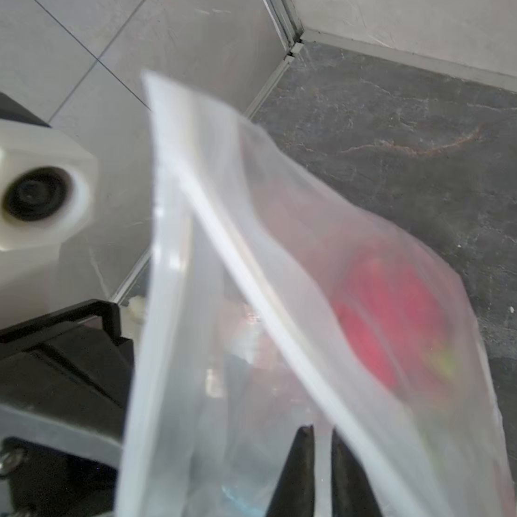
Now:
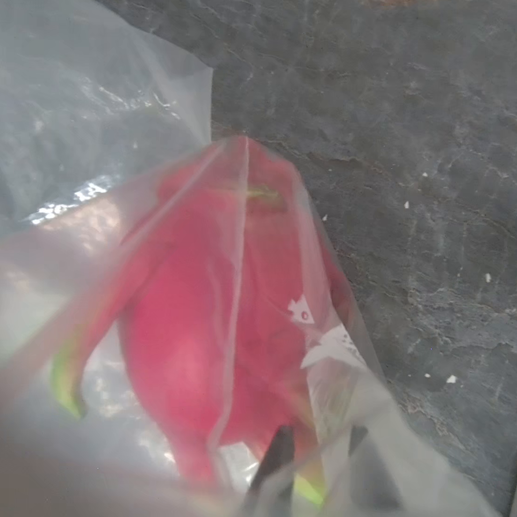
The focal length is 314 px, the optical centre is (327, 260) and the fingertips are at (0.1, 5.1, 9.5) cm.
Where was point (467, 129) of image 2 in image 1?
[486, 215]
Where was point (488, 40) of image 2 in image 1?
[496, 161]
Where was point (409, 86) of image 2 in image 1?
[444, 196]
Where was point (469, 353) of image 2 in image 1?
[501, 362]
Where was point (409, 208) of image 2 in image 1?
[450, 267]
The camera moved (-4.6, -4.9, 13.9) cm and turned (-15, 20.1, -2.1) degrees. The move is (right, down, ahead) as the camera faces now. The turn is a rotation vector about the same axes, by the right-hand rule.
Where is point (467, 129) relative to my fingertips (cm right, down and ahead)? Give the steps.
Same point in image 1: (486, 215)
Lens distortion: small
Without the rotation = (486, 215) rotated by (15, -20.1, 2.1) degrees = (373, 139)
Shift in x = 373 - 467 = -94 px
Pixels from centre = 373 - 327 = 46 px
Depth = (focal length * move right - pixels from centre * move ahead) / shift = (314 * (-4.6) - 46 * 13.9) / (-94) = (-1444.4 - 639.4) / (-94) = -2083.8 / (-94) = 22.2 cm
Right of the camera ≈ 9.9 cm
Down from the camera ≈ -8.7 cm
From the fingertips = (right, down, depth) - fingertips = (9.9, -8.7, 22.2) - (0.1, 5.1, 9.5) = (9.8, -13.8, 12.7) cm
Between the fingers? no
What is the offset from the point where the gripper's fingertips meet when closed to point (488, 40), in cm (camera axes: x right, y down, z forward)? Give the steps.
Same point in image 1: (496, 161)
Lens distortion: small
Without the rotation = (496, 161) rotated by (15, -20.1, 2.1) degrees = (388, 84)
Shift in x = 388 - 488 = -100 px
Pixels from centre = 388 - 327 = 61 px
Depth = (focal length * move right - pixels from centre * move ahead) / shift = (314 * (-4.6) - 61 * 13.9) / (-100) = (-1444.4 - 847.9) / (-100) = -2292.3 / (-100) = 22.9 cm
Right of the camera ≈ 11.8 cm
Down from the camera ≈ -15.0 cm
From the fingertips = (right, down, depth) - fingertips = (11.8, -15.0, 22.9) - (0.1, 5.1, 9.5) = (11.7, -20.1, 13.4) cm
Between the fingers? no
